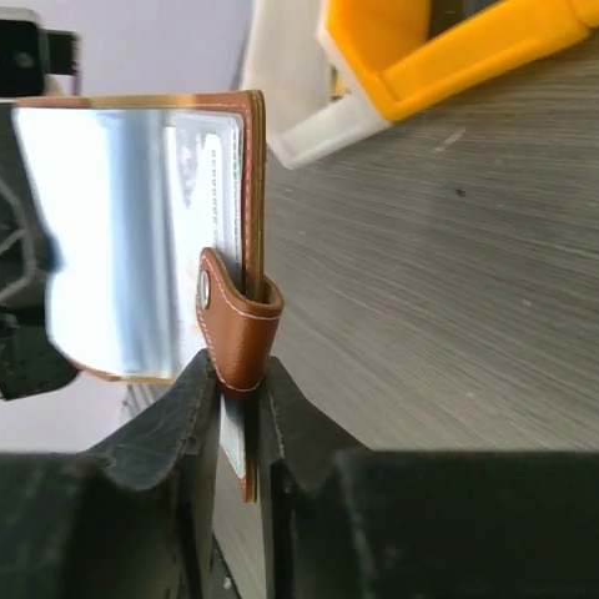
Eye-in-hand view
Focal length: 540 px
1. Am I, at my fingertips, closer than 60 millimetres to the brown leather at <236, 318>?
yes
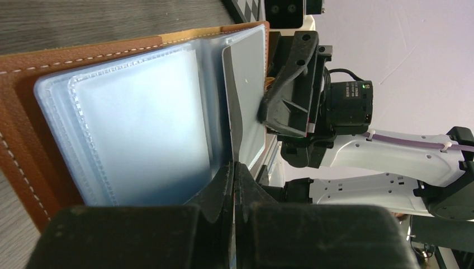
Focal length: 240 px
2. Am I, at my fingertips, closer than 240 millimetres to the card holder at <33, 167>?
yes
